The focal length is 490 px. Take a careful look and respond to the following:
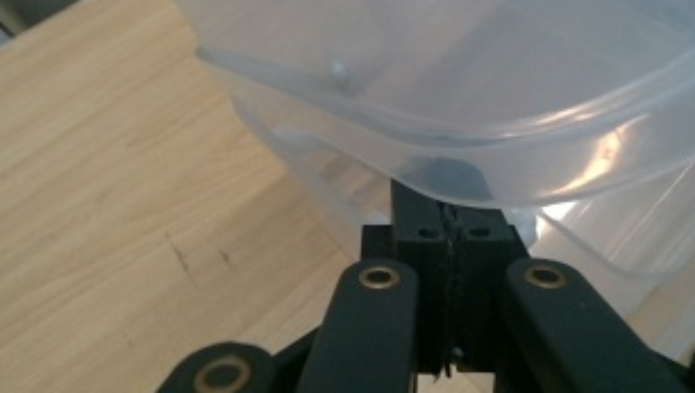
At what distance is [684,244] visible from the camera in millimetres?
237

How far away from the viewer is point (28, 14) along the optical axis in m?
1.422

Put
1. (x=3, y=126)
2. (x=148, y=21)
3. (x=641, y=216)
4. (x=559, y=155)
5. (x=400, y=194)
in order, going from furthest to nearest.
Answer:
(x=148, y=21) > (x=3, y=126) > (x=641, y=216) > (x=559, y=155) > (x=400, y=194)

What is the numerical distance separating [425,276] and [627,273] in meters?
0.200

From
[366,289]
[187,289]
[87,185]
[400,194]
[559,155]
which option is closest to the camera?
[366,289]

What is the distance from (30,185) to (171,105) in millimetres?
103

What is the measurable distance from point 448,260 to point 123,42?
386 millimetres

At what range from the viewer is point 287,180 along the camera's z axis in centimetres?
30.0

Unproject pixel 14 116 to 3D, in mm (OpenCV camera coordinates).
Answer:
(-243, -59, 370)

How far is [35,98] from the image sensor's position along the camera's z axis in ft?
1.233

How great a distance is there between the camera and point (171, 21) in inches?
15.50

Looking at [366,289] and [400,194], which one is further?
[400,194]

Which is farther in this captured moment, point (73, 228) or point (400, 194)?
point (73, 228)

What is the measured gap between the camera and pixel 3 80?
1.288ft

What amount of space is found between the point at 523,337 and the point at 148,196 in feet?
0.943

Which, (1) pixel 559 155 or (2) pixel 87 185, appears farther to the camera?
(2) pixel 87 185

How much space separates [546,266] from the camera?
0.075 m

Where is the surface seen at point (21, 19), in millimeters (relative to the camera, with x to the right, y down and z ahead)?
(-832, -455, 1279)

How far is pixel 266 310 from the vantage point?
26.2 centimetres

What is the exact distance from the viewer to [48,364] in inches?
10.65

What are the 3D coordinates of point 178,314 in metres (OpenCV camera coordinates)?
(-0.089, 0.062, 0.270)

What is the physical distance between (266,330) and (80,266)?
0.405 feet

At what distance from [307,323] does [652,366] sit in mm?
213
